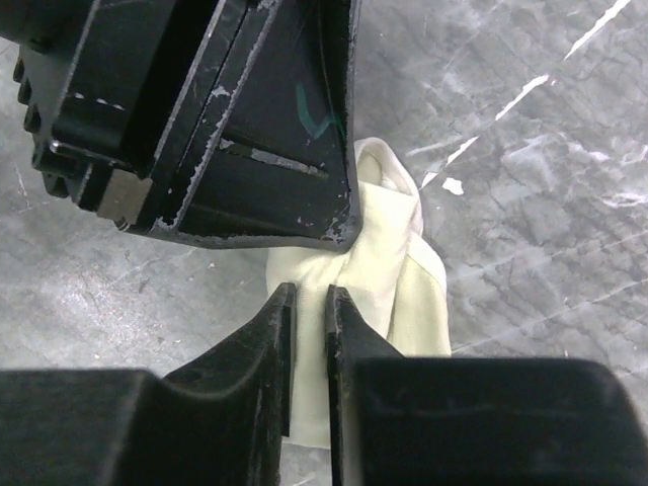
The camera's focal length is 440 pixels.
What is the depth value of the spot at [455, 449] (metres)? 0.03 metres
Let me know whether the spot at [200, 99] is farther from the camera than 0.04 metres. yep
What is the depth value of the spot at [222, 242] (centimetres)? 11 centimetres
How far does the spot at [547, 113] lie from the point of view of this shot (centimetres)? 18 centimetres
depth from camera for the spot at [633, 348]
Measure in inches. 7 inches
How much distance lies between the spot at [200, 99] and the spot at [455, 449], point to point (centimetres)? 7 centimetres
